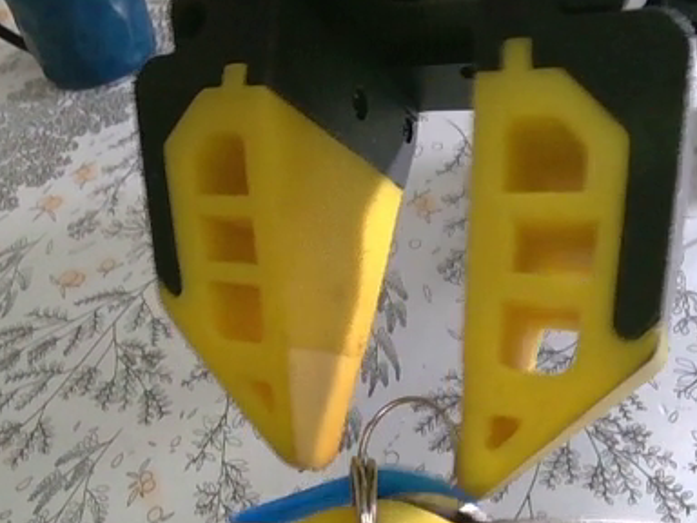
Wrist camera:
- 3D dist point (296, 91) to point (369, 393): 0.192 m
- distance from point (336, 271) to point (289, 84): 0.034 m
- point (336, 271) camera depth: 0.127 m
